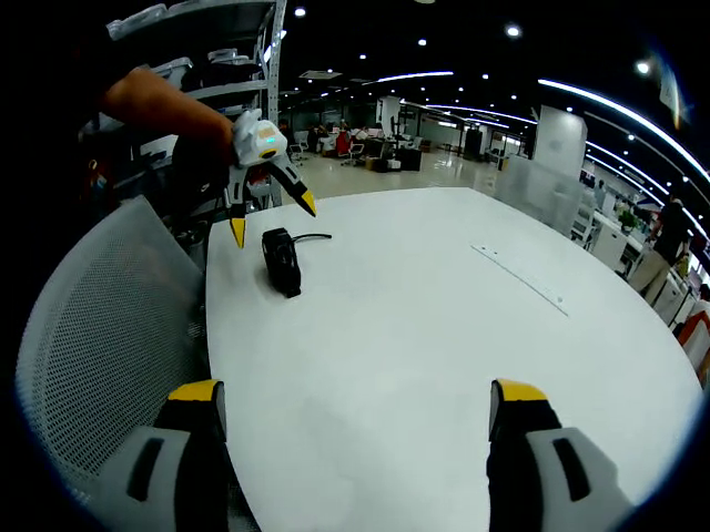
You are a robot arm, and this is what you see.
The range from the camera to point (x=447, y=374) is 255 millimeters.
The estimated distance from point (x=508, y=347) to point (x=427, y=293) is 163 millimeters.
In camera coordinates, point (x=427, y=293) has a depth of 379 millimeters.
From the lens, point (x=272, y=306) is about 337 millimeters away.
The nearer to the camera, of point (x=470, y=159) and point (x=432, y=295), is point (x=432, y=295).
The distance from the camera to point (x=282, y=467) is 156 millimeters.
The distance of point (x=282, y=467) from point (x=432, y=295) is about 328 millimeters.
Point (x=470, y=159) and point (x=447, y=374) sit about 6399 millimeters from each other.
